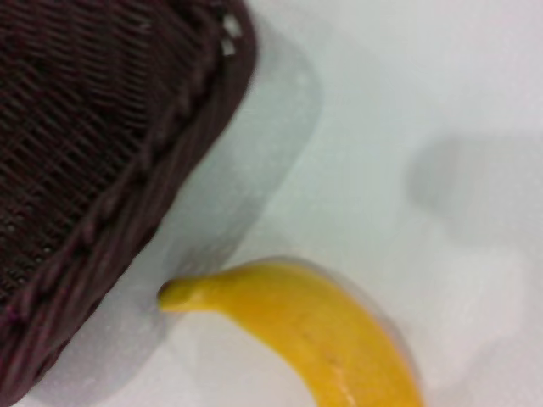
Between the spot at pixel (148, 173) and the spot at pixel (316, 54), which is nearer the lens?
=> spot at pixel (148, 173)
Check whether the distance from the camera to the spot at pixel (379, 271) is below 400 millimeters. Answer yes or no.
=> Yes
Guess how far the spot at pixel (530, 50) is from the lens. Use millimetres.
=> 254
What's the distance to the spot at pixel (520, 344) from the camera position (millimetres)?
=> 225
